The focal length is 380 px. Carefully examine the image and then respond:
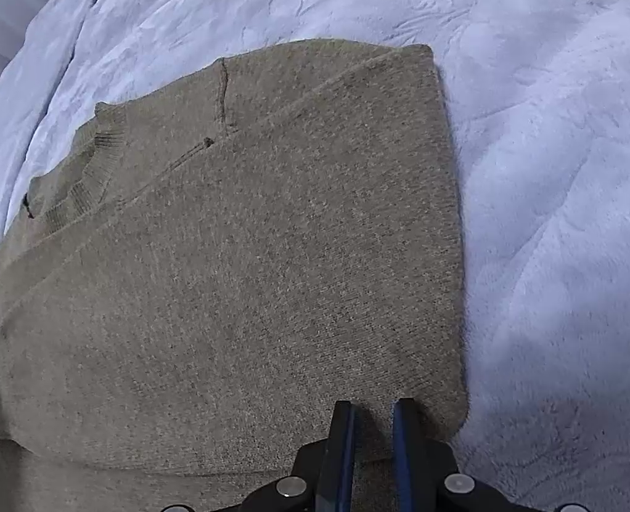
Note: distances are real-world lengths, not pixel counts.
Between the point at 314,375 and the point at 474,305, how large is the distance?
56 millimetres

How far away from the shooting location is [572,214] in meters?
0.101

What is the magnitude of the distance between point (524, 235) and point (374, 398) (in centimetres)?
7.2

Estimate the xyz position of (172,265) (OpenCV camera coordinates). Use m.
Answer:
(-0.063, 0.003, 0.159)

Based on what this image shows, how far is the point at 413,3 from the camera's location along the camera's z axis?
154mm

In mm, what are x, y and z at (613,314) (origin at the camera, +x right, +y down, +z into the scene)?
(87, 14, 86)

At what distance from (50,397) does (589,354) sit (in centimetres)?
26.1

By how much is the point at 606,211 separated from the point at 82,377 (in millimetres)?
239

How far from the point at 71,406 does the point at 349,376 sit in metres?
0.160

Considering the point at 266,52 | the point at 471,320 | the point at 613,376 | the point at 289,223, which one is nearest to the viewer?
the point at 613,376

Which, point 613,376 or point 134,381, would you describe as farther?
point 134,381

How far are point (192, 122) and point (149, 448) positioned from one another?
0.154 m

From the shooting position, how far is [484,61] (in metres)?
0.135

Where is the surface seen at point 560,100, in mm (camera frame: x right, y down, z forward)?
(87, -63, 113)

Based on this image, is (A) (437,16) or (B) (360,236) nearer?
(B) (360,236)

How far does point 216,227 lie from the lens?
0.507 ft

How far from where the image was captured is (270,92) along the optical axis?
0.164 metres

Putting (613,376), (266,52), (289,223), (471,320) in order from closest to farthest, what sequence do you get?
(613,376), (471,320), (289,223), (266,52)

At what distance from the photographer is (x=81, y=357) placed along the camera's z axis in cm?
17.1

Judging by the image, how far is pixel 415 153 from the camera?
12.8 centimetres

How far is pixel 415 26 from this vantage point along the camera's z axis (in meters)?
0.151

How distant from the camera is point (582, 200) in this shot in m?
0.100

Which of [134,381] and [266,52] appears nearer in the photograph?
[134,381]
